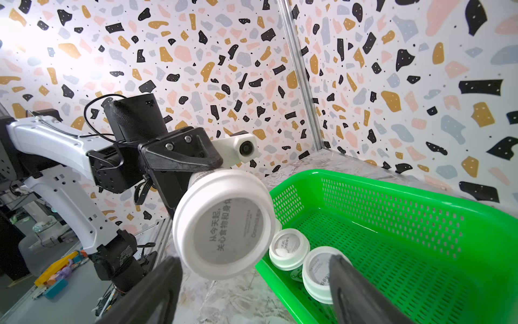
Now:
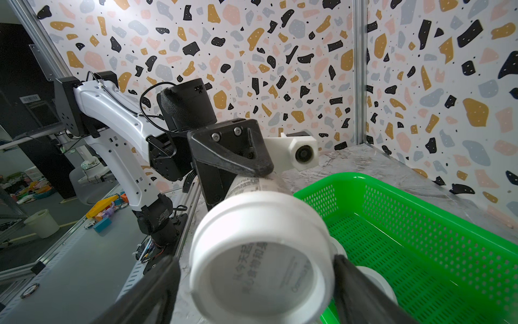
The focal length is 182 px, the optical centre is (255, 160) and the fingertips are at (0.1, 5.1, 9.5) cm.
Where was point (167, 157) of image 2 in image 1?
[112, 168]
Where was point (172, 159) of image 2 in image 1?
[118, 169]
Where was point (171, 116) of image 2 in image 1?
[119, 126]
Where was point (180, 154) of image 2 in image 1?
[131, 167]
